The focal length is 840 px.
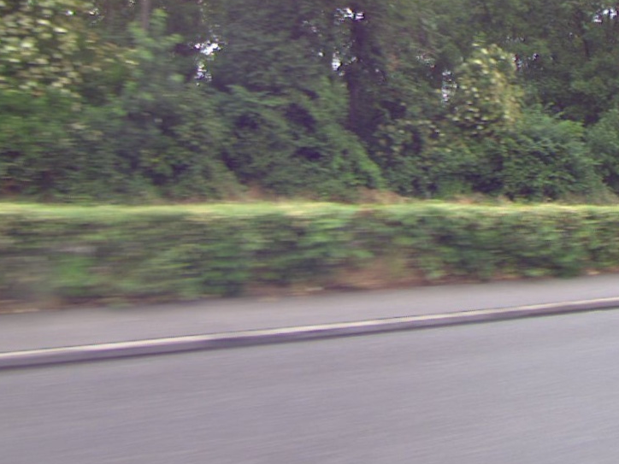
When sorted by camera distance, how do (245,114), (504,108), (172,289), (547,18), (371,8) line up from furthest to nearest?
(547,18)
(371,8)
(504,108)
(245,114)
(172,289)

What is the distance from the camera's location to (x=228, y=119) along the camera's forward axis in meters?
25.2

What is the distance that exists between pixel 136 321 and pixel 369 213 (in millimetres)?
3331

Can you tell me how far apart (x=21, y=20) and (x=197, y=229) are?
13.5 m

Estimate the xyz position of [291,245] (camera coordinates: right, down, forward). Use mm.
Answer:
(-216, 143, 9821)

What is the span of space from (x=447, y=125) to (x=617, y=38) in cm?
1123

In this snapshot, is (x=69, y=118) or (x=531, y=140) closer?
(x=69, y=118)

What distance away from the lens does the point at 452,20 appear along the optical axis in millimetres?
35470

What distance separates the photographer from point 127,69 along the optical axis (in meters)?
22.1

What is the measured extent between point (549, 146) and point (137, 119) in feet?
53.8

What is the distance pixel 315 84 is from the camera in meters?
25.9

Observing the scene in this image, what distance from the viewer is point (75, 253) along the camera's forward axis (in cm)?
833

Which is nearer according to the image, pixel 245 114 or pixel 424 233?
pixel 424 233

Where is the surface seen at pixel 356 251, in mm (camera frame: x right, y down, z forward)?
(573, 224, 10395)

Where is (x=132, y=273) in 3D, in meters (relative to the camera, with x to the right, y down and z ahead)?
(-1.80, 0.40, 8.50)

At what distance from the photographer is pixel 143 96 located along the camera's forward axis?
2111 cm

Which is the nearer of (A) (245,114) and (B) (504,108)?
(A) (245,114)

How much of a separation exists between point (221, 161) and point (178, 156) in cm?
167

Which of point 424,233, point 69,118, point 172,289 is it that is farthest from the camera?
point 69,118

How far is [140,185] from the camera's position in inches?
864

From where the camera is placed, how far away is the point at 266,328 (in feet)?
25.5

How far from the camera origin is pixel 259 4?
85.9 feet

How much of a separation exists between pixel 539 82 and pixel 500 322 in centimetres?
2883
